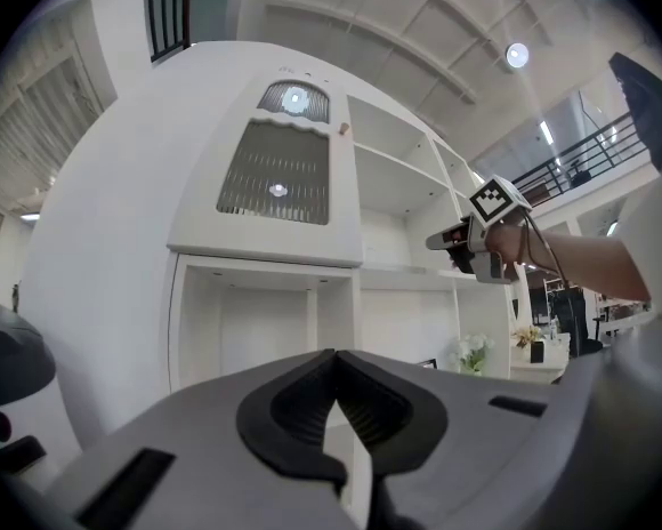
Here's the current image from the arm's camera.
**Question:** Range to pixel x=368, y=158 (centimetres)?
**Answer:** 42.4 cm.

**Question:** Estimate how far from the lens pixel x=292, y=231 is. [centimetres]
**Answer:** 25.6 cm.

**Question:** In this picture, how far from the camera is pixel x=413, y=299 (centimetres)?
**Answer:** 63.5 cm.

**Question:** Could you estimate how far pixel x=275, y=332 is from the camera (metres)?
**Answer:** 0.444 m.

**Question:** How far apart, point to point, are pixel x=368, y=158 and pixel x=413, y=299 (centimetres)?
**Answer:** 53.4 cm.

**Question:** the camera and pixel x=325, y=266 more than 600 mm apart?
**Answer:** Nope.

